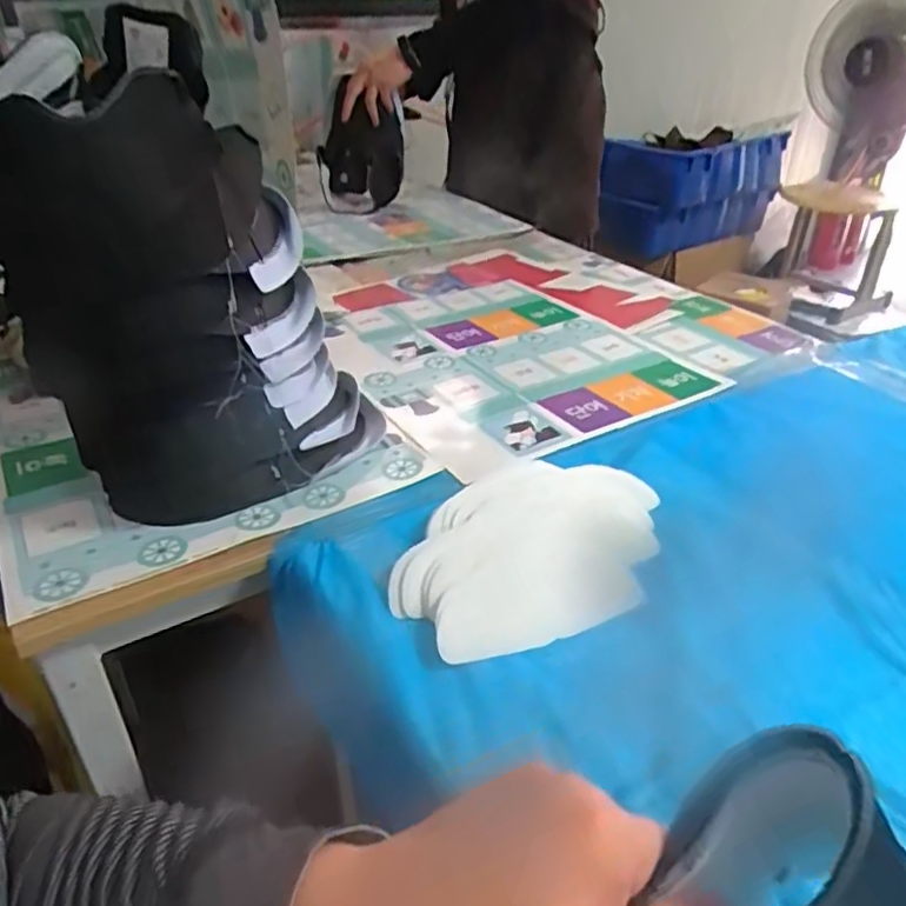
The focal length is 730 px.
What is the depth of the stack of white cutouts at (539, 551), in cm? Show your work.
Edge pixels: (387, 599), (659, 503)
True size ≈ 24.8 cm
Apparent size = √((659 - 387)² + (599 - 503)²) = 288 px
Depth = focal length · true size / apparent size = 730 · 24.8 / 288 = 62.9 cm
